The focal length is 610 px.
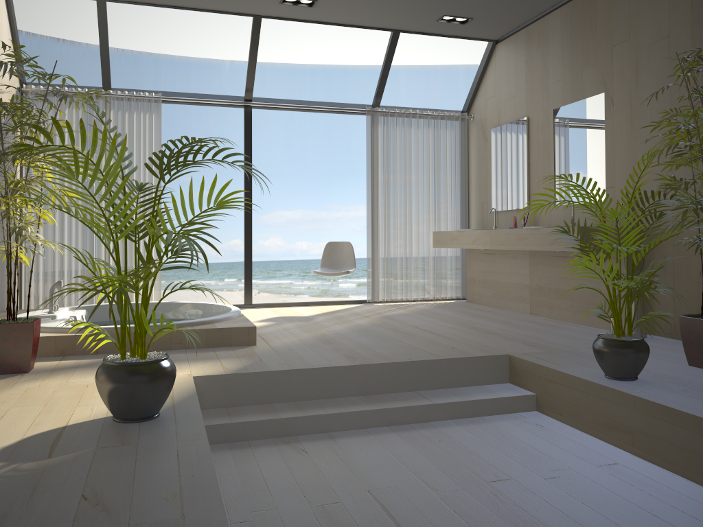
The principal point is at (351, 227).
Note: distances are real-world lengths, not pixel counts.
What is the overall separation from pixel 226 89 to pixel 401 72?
4.82m

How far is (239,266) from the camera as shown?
53.4ft

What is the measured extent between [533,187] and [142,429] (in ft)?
14.5

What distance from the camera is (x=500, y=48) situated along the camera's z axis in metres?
6.27

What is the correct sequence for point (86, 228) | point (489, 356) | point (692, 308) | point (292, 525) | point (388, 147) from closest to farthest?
point (292, 525)
point (489, 356)
point (692, 308)
point (86, 228)
point (388, 147)

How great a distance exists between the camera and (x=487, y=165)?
6.50 metres

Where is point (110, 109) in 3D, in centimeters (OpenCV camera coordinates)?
(-225, -110, 569)

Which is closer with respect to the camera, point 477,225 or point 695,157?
point 695,157

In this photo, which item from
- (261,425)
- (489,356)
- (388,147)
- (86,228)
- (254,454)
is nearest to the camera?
(254,454)

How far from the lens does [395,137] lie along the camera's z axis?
6.53 m

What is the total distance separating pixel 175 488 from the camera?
1.70 metres

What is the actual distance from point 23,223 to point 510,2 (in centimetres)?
423

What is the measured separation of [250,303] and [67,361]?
2.73 m

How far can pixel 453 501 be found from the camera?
2.21m

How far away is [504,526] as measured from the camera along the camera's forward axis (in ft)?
6.62

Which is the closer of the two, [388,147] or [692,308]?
[692,308]

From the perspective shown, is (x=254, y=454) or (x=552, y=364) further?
(x=552, y=364)

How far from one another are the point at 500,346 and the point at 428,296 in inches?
108

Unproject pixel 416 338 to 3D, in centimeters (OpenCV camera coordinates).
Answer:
(45, 78, 423)

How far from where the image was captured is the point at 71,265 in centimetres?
555

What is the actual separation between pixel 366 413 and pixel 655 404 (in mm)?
1323

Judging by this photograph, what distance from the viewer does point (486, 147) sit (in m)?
6.53

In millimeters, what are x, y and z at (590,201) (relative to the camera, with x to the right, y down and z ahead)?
(1203, -129, 3056)
